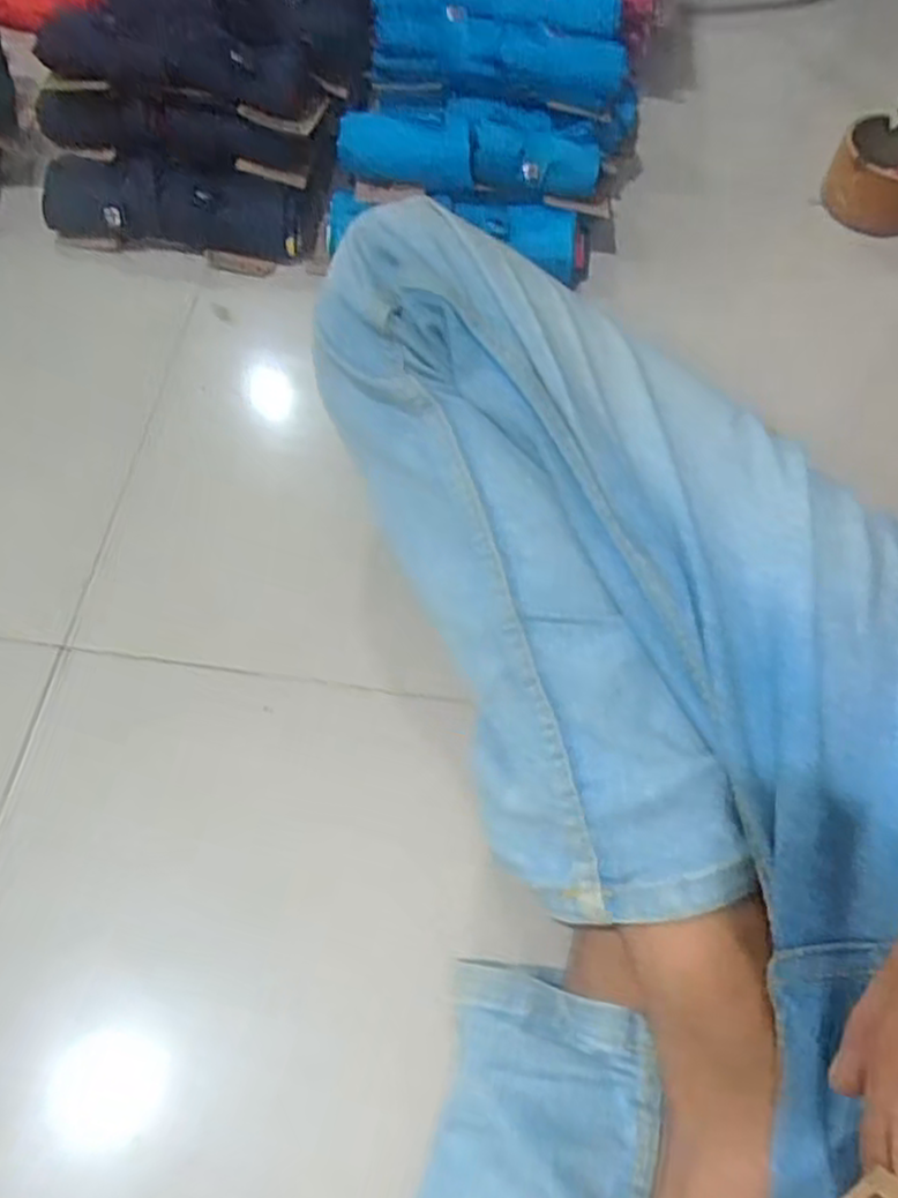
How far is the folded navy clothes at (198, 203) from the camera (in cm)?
63.1
